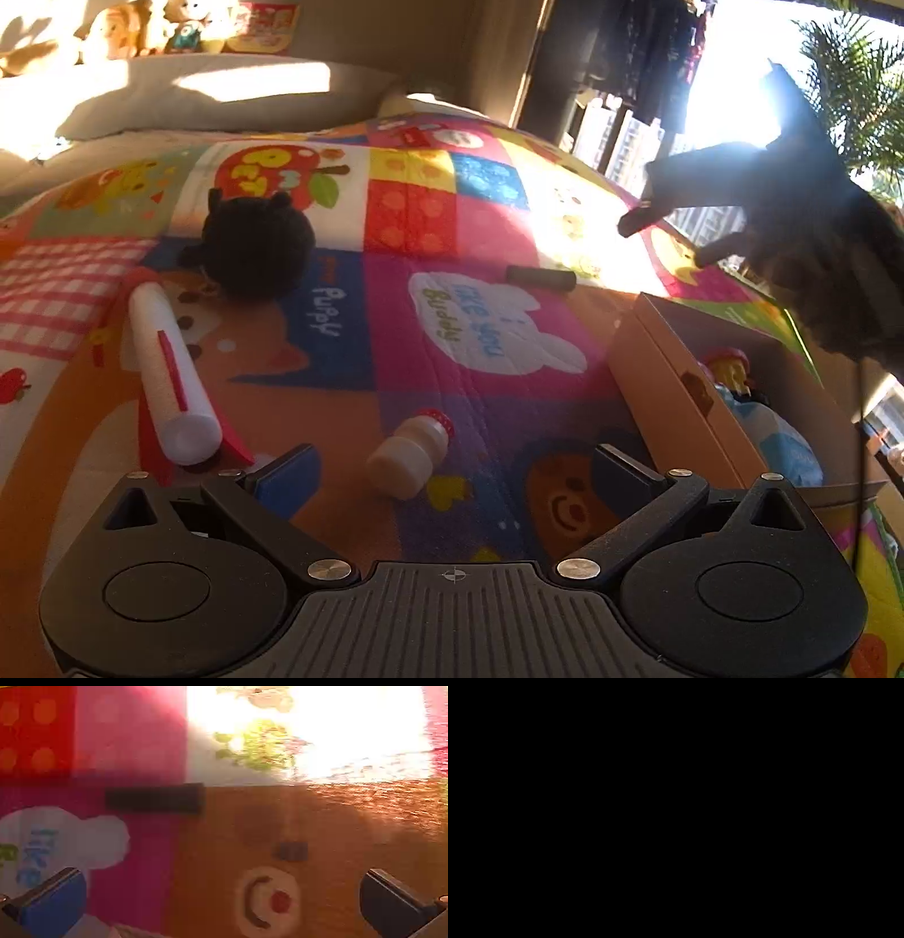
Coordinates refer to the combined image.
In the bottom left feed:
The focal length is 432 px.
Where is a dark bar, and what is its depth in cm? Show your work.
Pixel: (155, 797)
Edges: (103, 799), (204, 799)
Apparent span = 204 - 103 = 101 px
Real span ≈ 8.0 cm
Distance = focal length · real span / apparent span = 432 · 8.0 / 101 = 34.2 cm
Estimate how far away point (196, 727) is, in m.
0.346
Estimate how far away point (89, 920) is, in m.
0.259
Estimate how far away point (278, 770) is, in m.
0.328
